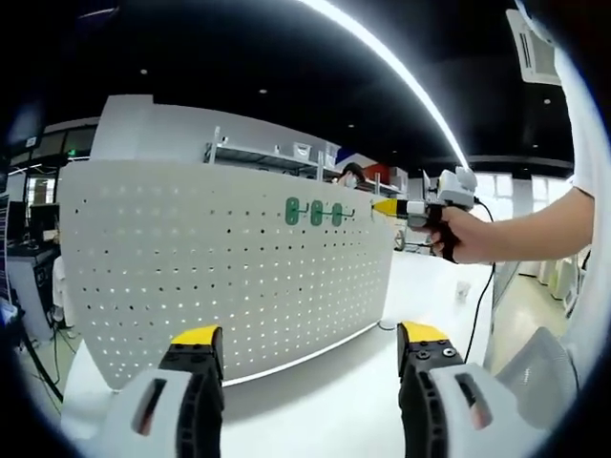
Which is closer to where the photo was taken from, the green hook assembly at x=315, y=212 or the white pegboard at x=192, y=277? The nearer to the camera, of the green hook assembly at x=315, y=212 and the white pegboard at x=192, y=277, is the white pegboard.
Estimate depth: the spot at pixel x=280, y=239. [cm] The spot at pixel x=280, y=239 has a depth from the camera of 31.7 centimeters.
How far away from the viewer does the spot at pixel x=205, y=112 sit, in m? In camera coordinates, the spot at pixel x=205, y=112 has a depth of 2.226 meters.
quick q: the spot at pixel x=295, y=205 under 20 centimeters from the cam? Nope.
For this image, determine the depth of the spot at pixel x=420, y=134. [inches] The spot at pixel x=420, y=134 has a depth from the camera of 122.6 inches.
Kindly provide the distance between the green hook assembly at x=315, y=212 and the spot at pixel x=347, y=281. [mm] The straight-line distance between the green hook assembly at x=315, y=212 and the spot at pixel x=347, y=281 is 181 millimeters.
